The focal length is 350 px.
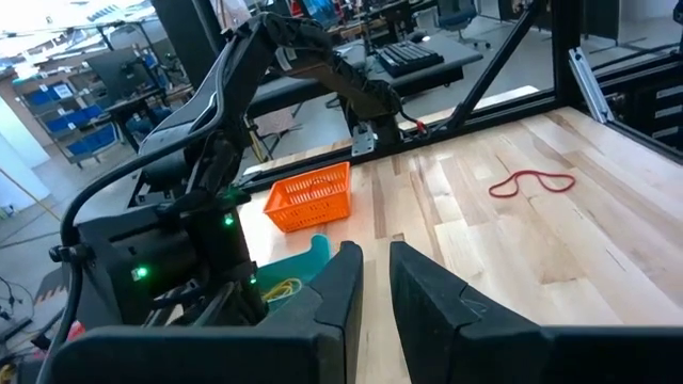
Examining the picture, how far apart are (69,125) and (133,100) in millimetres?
1587

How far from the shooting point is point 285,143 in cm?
380.9

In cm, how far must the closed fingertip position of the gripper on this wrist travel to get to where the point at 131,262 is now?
17.5

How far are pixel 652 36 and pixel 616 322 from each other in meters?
3.90

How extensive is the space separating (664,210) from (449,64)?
2.415 ft

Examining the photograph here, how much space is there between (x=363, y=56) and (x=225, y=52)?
86.5 cm

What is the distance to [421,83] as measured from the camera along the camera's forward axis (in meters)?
1.02

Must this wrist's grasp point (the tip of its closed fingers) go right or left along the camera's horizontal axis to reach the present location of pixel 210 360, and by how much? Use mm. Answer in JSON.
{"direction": "left", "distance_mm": 24}

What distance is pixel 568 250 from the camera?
0.38 metres

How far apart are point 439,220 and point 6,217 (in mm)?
6684

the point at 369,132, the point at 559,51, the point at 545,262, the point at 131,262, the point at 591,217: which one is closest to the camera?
the point at 131,262

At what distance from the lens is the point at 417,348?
3.08 inches

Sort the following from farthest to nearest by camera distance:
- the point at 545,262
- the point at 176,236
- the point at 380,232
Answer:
the point at 380,232 → the point at 545,262 → the point at 176,236

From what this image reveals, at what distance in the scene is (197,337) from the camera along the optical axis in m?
0.04

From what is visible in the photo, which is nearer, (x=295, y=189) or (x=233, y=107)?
(x=233, y=107)

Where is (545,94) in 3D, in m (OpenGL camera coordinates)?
(0.416, 0.209, -0.710)

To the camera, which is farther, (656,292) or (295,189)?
(295,189)

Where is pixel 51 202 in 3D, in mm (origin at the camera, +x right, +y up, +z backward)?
(-3974, -90, -4643)

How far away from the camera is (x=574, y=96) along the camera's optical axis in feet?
2.15

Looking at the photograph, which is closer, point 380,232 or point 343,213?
point 380,232

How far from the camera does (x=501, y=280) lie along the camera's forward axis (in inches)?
14.83

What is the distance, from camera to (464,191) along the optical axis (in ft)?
1.78

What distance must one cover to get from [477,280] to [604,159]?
29.3cm

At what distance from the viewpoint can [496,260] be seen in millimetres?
402

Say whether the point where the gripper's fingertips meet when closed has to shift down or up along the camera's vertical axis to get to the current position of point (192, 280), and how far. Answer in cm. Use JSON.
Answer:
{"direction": "down", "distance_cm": 4.6}

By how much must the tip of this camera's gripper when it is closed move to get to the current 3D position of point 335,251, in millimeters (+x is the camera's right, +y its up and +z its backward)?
(-23, -64, -409)

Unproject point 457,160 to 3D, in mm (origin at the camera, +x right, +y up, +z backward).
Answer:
(207, 64, -635)
